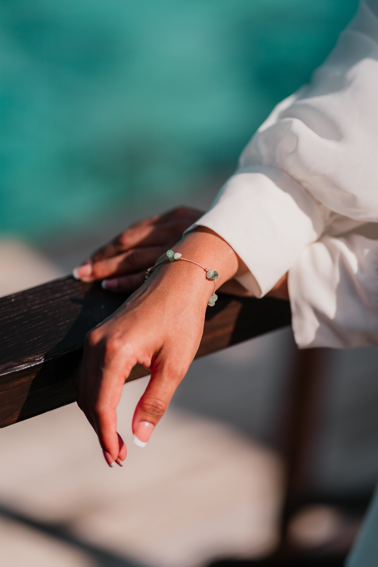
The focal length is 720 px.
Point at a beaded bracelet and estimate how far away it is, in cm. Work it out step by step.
Location: (179, 257)
Edges: (161, 259), (216, 286)
Apparent span = √((216 - 161)² + (286 - 259)²) = 61 px
Real span ≈ 5.2 cm
Depth = focal length × real span / apparent span = 720 × 5.2 / 61 = 61.4 cm
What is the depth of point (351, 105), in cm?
65.1
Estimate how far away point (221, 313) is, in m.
0.664
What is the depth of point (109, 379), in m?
0.533
